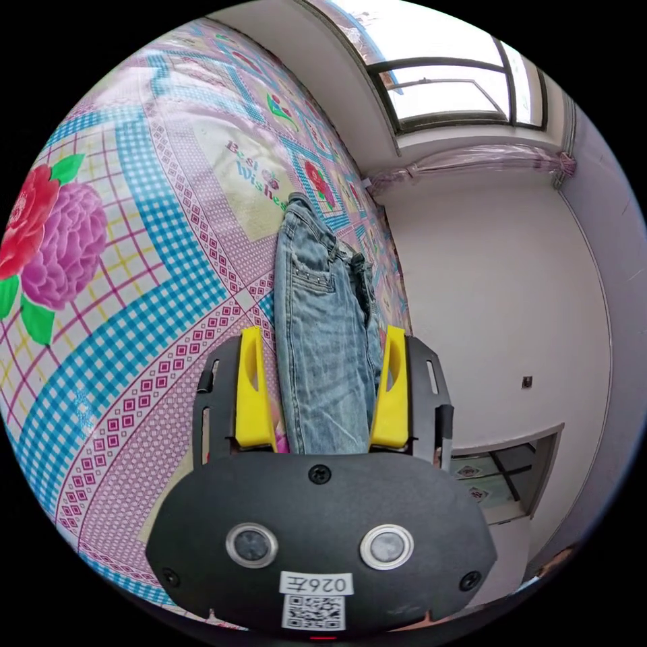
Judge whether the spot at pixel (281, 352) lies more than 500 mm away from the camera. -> no
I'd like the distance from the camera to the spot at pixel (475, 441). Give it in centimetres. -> 109.5 cm
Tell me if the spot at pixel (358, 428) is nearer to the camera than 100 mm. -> no
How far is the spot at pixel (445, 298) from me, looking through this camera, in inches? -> 52.8 in
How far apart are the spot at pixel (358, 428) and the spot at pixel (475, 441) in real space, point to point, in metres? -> 1.593 m
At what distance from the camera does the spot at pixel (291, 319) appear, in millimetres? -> 210 mm
